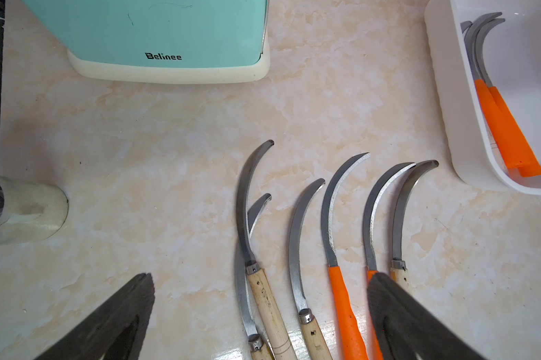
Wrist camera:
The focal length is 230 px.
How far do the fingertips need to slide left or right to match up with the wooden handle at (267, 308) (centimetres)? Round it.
1 centimetre right
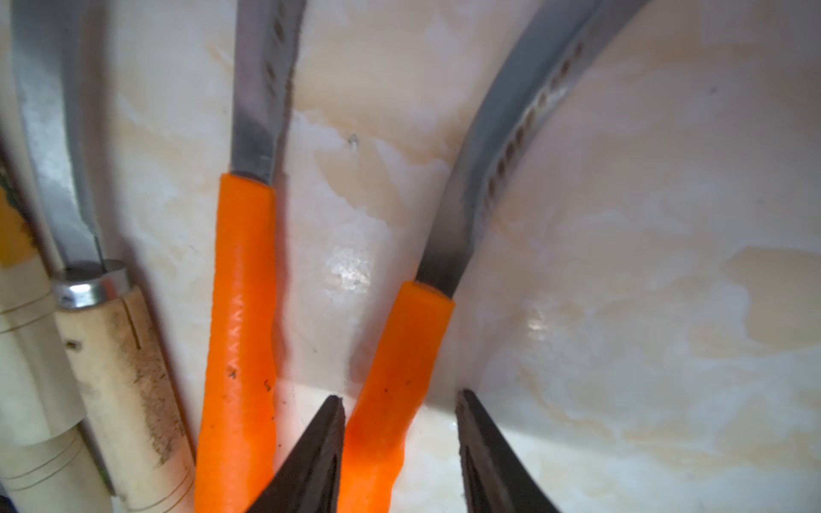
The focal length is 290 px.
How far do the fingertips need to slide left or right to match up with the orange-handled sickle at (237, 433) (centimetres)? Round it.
6 centimetres left
